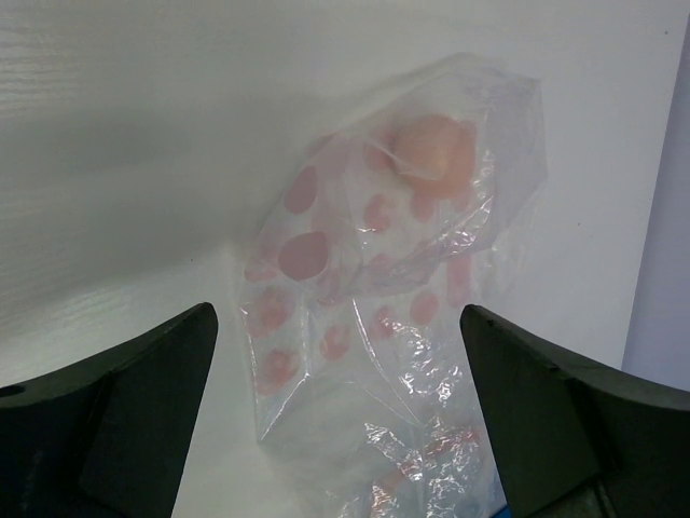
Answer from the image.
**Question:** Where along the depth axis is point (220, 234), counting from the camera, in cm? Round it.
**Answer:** Estimated at 22 cm.

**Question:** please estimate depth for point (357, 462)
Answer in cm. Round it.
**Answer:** It's about 33 cm away.

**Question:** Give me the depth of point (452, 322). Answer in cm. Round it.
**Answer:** Around 36 cm.

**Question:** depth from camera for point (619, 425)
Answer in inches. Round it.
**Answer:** Point (619, 425) sits about 3 in away.

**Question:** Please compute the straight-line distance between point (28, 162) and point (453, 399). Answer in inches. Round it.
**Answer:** Somewhere around 14 in.

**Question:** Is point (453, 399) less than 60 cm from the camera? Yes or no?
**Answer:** yes

